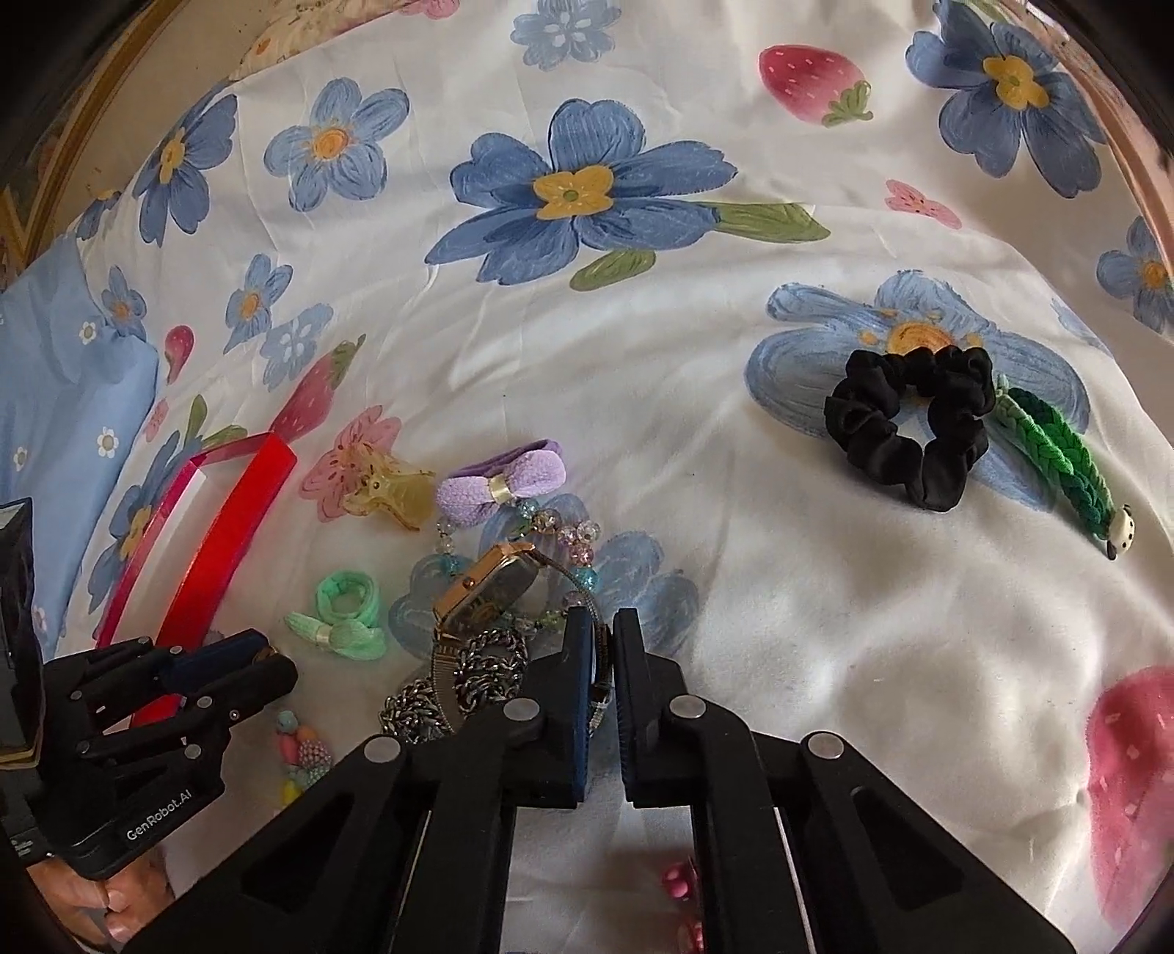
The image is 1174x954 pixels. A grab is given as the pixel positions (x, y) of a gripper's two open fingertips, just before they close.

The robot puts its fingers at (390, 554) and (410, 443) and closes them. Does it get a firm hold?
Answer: Yes

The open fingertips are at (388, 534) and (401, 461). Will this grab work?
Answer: Yes

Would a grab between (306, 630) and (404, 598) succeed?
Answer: Yes

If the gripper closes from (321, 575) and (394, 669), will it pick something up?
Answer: Yes

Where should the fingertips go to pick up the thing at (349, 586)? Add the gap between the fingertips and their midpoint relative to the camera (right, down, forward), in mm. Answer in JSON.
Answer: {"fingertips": [[326, 679], [382, 553]], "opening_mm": 57, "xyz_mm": [-97, 45, 157]}

